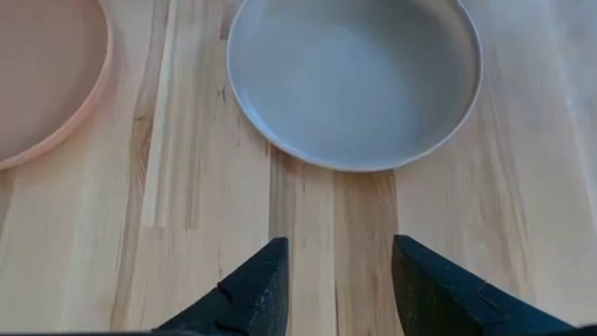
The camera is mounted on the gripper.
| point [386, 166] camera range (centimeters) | 26.4 |
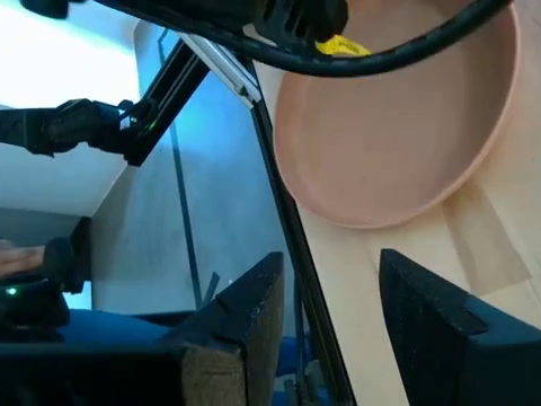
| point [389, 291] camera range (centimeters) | 9.1 |
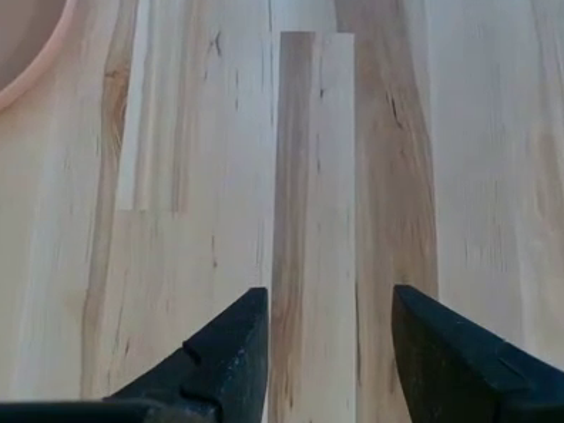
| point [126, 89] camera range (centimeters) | 27.4 |
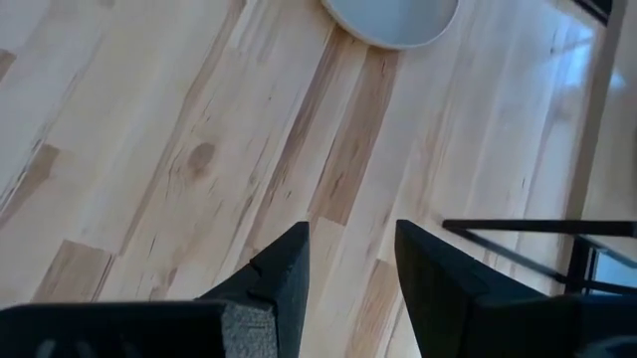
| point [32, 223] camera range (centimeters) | 24.5 |
